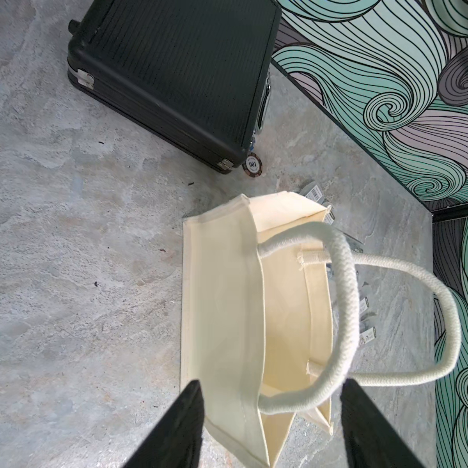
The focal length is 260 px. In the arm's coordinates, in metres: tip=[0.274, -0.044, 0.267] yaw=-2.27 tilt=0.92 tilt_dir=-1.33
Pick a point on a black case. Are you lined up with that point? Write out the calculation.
Black case: pixel (171, 61)
Spot straight below the gripper: (133, 330)
Gap right in the picture ≈ 0.001 m
Gap up in the picture ≈ 0.297 m
Picture right, in the arm's axes = (cos(yaw), sin(yaw)) = (cos(-2.27), sin(-2.27)) = (-0.644, -0.765)
Picture up, in the arm's axes = (-sin(yaw), cos(yaw)) = (0.765, -0.644)
Move = gap right × picture right + gap up × picture up = 0.001 × (-0.644, -0.765) + 0.297 × (0.765, -0.644) = (0.227, -0.192) m
New position = tip + move = (0.274, -0.044) + (0.227, -0.192) = (0.501, -0.236) m
Distance to move = √(0.227² + (-0.192)²) = 0.297 m
Lined up (within 0.02 m)? 0.297 ≥ 0.02, so no
